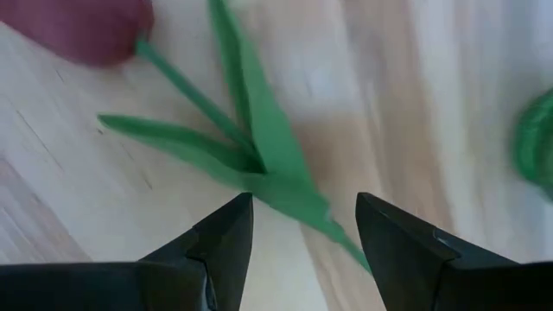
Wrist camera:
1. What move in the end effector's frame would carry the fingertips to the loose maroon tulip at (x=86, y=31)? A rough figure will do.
Left by 8 centimetres, then up by 6 centimetres, then forward by 1 centimetre.
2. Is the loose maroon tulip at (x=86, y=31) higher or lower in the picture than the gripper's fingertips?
The loose maroon tulip at (x=86, y=31) is higher in the picture.
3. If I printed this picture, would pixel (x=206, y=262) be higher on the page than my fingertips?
No.
